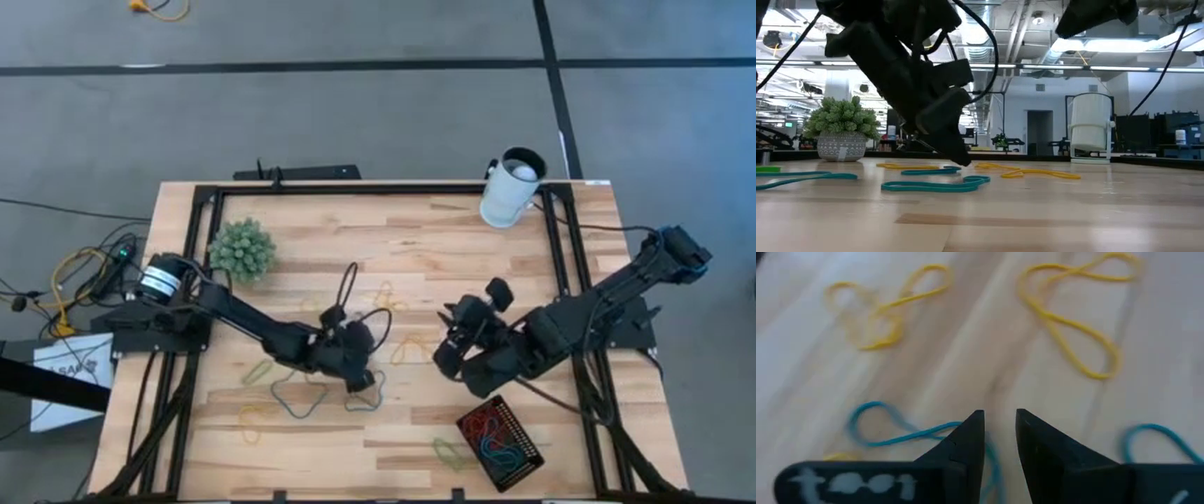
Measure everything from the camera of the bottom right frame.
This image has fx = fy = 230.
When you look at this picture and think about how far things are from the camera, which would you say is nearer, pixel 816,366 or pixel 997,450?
pixel 997,450
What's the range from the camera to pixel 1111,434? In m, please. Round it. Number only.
0.11
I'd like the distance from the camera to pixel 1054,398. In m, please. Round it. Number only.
0.12
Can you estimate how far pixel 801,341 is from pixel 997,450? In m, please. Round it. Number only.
0.15
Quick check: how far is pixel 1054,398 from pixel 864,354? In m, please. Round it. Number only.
0.12
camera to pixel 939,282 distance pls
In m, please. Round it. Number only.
0.16
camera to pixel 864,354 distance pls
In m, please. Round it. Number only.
0.14
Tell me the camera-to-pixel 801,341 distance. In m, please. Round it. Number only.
0.15
